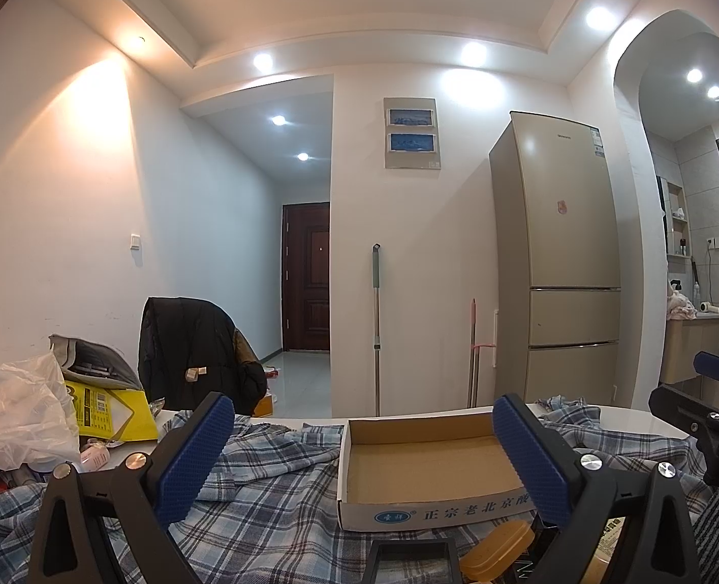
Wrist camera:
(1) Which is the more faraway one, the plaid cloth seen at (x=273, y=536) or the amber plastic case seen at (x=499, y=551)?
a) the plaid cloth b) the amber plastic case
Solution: a
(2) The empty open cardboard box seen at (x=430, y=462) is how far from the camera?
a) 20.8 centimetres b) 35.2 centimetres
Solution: b
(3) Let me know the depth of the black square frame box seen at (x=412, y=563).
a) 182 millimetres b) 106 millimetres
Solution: a
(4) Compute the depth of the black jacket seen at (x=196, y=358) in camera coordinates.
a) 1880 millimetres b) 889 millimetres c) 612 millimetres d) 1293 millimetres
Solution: d
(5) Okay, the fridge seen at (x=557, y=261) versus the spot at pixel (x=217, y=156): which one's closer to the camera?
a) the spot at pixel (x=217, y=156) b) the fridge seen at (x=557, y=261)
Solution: b
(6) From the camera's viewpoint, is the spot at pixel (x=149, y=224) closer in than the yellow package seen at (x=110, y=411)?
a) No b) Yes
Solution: a
